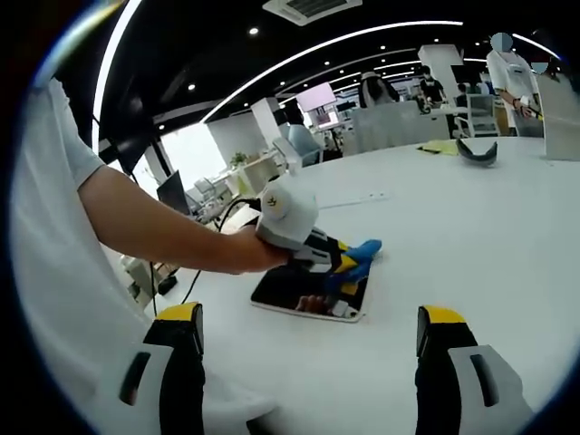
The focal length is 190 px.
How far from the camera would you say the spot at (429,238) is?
31.2cm.
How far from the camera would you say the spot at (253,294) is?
37.3cm.
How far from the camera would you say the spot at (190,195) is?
385.4cm.
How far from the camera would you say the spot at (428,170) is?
54.6cm.
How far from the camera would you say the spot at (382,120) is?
95.9cm.
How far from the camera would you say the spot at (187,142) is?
400.0cm.
